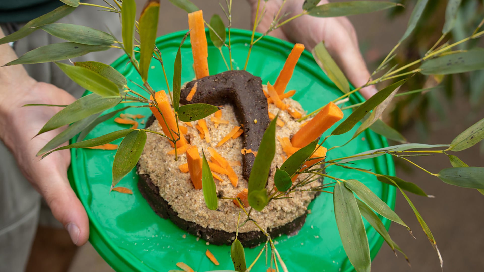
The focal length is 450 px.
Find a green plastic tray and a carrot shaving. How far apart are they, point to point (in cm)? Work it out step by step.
Green plastic tray: at (163, 237), depth ~ 56.3 cm
Carrot shaving: at (105, 147), depth ~ 60.5 cm
Difference in the image plane ~ 14.0 cm
Depth difference = 60.5 - 56.3 = 4.2 cm
Distance = sqrt(difference in the image plane**2 + depth difference**2) = sqrt(14.0**2 + 4.2**2) = 14.6 cm
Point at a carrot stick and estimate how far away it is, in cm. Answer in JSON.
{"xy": [198, 43], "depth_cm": 55.8}
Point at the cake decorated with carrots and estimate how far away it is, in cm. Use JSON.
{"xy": [231, 150], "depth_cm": 57.0}
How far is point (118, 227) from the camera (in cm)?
56.2
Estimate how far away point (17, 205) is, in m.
0.791
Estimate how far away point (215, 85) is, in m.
0.571
